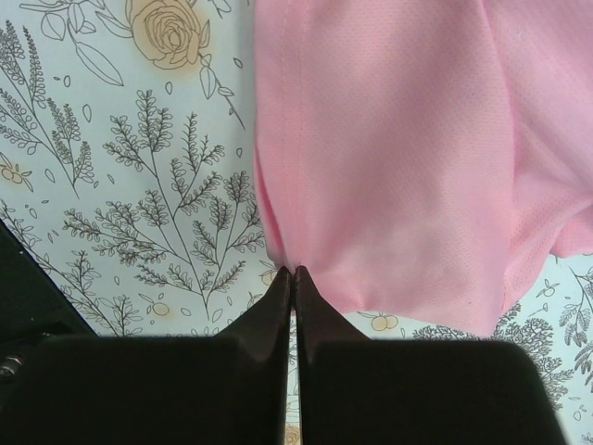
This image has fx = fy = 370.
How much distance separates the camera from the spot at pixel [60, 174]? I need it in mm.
About 162 millimeters
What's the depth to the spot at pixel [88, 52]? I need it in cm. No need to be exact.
About 14 centimeters
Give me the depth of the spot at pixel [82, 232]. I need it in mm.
About 177 millimeters
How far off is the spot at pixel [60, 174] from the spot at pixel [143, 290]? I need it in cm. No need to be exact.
About 7 centimeters
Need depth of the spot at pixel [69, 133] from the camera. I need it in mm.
About 153 millimeters
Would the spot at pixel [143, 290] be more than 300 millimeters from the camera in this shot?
No
